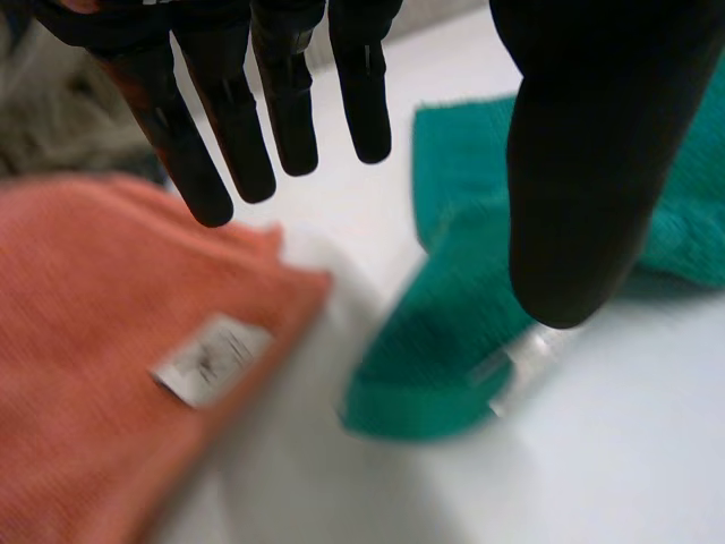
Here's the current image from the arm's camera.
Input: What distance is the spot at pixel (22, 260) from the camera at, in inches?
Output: Depth: 8.9 inches.
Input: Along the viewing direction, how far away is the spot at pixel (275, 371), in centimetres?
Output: Maybe 20.4 centimetres.
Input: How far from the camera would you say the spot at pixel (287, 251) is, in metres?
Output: The spot at pixel (287, 251) sits about 0.281 metres away.
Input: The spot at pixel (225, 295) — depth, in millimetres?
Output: The depth is 244 millimetres.
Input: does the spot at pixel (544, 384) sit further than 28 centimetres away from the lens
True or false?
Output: False.
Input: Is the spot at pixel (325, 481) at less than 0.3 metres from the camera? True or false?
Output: True.
